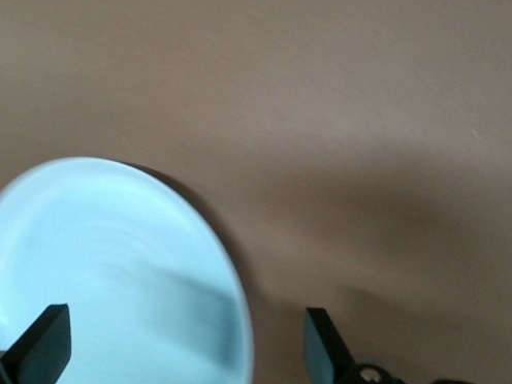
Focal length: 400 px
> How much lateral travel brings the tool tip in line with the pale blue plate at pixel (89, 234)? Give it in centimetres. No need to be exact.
Approximately 6 centimetres left.
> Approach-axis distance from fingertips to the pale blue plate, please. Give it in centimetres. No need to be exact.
7 centimetres.
